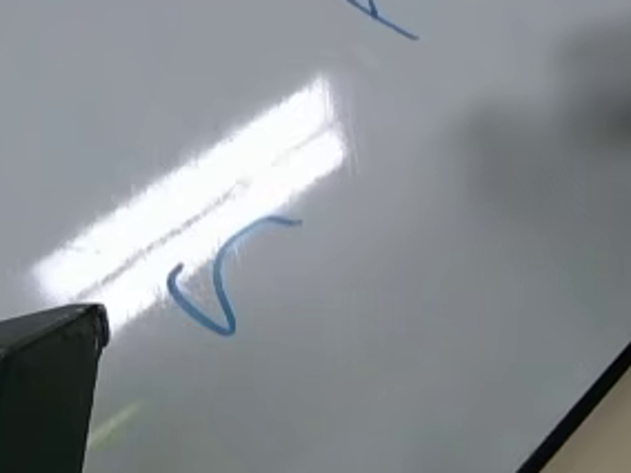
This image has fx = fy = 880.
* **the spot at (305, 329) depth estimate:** 21 cm
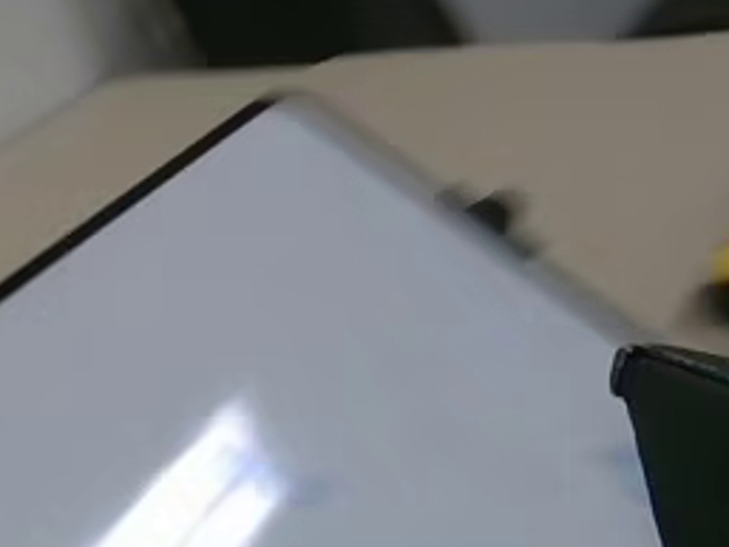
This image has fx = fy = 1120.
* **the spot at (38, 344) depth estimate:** 27 cm
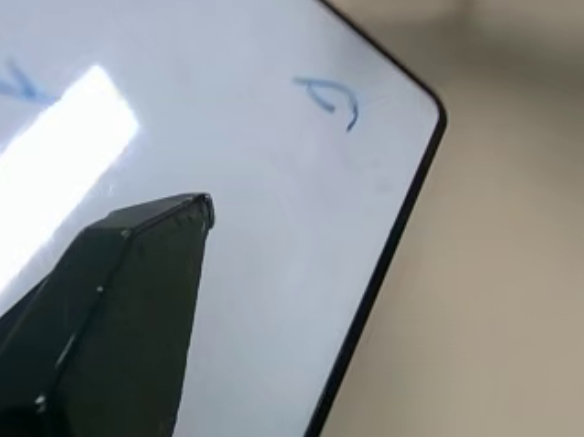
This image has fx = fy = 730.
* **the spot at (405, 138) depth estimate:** 27 cm
